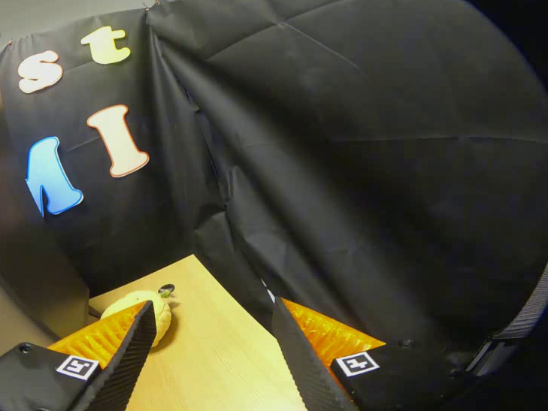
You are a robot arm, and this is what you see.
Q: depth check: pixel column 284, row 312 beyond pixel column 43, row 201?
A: nope
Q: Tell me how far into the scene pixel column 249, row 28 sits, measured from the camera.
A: 49.0 cm
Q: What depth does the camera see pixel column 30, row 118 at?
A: 46.5 cm
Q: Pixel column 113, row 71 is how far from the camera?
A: 68.2 cm
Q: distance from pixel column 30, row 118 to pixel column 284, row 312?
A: 101.3 cm
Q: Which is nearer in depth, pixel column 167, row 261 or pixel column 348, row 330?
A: pixel column 348, row 330
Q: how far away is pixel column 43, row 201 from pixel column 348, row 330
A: 91.3 cm
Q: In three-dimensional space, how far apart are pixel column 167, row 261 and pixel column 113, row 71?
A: 97.2 cm
